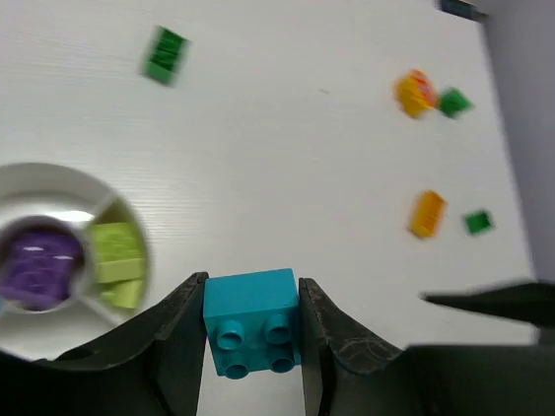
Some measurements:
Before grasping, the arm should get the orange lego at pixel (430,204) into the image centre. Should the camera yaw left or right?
Right.
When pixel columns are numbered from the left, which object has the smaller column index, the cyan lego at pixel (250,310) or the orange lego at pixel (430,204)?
The cyan lego.
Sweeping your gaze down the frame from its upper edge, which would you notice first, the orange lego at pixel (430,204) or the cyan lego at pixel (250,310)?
The orange lego.
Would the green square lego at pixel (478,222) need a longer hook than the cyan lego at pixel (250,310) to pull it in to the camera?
Yes.
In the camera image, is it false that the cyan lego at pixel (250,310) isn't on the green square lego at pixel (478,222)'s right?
No.
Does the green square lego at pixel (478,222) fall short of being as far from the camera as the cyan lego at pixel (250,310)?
No.
